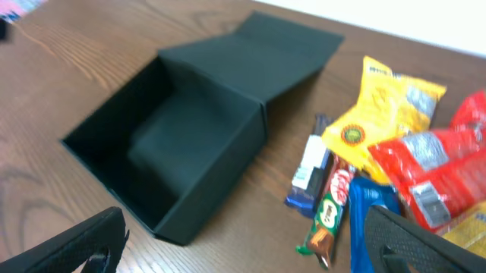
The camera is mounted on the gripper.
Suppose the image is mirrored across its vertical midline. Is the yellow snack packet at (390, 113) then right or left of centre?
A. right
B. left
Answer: B. left
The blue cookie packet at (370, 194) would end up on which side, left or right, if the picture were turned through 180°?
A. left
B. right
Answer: A. left
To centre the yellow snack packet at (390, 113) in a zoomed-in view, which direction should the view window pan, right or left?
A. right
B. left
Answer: A. right
